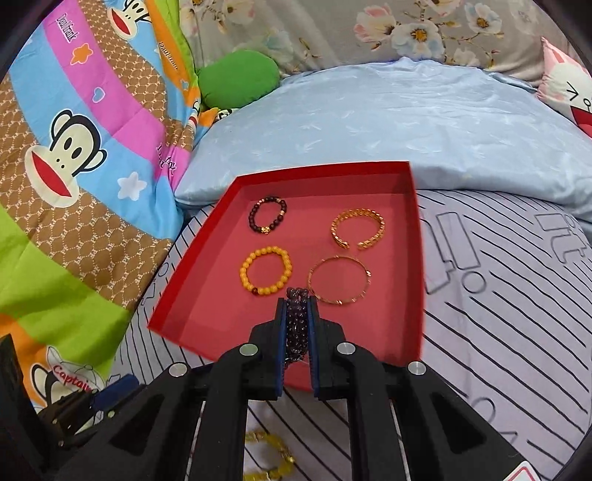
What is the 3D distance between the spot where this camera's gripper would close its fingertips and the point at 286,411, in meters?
0.096

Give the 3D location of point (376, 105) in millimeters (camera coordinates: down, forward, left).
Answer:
(-299, 388, -164)

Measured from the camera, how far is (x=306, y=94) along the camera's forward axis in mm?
576

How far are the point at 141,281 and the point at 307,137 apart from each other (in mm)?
361

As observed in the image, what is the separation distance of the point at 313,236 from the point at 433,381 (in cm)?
21.4

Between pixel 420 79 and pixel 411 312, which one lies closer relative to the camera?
pixel 411 312

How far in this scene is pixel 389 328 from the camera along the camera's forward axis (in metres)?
0.170

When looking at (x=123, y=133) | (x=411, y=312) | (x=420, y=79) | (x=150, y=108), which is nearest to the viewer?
(x=411, y=312)

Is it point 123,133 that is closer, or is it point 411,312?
point 411,312

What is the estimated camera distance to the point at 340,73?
2.179 ft

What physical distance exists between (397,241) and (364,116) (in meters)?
0.278

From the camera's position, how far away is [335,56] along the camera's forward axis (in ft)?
2.238

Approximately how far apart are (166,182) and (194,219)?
0.114m

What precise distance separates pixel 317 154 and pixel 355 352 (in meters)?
0.295

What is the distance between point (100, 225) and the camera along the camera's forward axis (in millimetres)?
290

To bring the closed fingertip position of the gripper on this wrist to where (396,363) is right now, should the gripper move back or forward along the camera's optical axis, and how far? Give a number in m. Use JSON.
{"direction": "forward", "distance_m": 0.021}

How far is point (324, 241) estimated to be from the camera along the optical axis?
251mm

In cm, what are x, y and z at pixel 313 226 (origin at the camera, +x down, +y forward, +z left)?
(-2.7, 27.2, -1.9)

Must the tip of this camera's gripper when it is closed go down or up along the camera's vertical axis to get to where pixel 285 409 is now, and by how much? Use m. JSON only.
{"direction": "down", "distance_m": 0.092}

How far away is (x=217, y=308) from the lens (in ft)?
0.778

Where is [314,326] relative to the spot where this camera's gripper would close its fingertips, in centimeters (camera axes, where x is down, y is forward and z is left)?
(-0.4, -3.7, -0.6)

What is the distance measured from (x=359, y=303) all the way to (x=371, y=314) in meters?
0.015

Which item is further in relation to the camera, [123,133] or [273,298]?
[123,133]

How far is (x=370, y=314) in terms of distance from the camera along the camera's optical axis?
183mm

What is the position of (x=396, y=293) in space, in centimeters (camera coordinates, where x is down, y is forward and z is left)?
(3.9, 18.6, -8.7)

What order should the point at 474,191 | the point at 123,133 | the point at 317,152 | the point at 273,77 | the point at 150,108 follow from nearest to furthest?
the point at 474,191 < the point at 317,152 < the point at 123,133 < the point at 150,108 < the point at 273,77

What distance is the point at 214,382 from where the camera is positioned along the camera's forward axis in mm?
61
